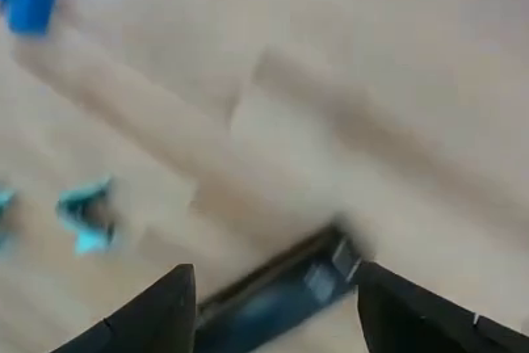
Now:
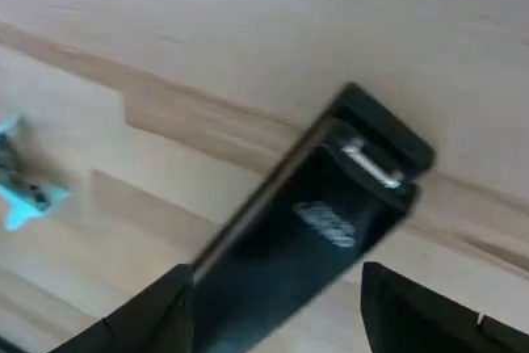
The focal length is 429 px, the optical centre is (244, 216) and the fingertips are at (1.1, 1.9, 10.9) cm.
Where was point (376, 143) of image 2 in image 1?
[349, 249]
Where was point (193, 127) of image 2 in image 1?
[234, 216]
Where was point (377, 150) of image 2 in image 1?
[349, 250]
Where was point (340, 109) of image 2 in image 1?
[333, 226]
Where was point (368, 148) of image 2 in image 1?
[345, 252]
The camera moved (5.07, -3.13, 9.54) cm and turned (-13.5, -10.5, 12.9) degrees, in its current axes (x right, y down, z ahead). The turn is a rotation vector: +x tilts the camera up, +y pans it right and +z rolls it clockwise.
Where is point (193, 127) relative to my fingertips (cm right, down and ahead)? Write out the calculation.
In image 1: (234, 216)
Lens distortion: small
With the camera's turn undone = (234, 216) rotated by (13.5, 10.5, -12.9) degrees = (302, 106)
Disparity in x = 302 - 193 = 109 px
Pixels from centre = 302 - 244 = 58 px
Depth = (focal length * move right - pixels from centre * move ahead) / disparity = (429 * 5.07 - 58 * 9.54) / 109 = (2175.03 - 553.32) / 109 = 1621.71 / 109 = 14.9 cm
Right of the camera = (x - centre x) * depth / focal length = (193 - 244) * 14.9 / 429 = -1.8 cm
Down from the camera = (y - centre y) * depth / focal length = (127 - 216) * 14.9 / 429 = -3.1 cm
Offset = (right, down, depth) - fingertips = (-1.8, -3.1, 14.9) - (1.1, 1.9, 10.9) = (-2.9, -5.0, 4.0) cm
Would the fingertips close on that exact spot? no
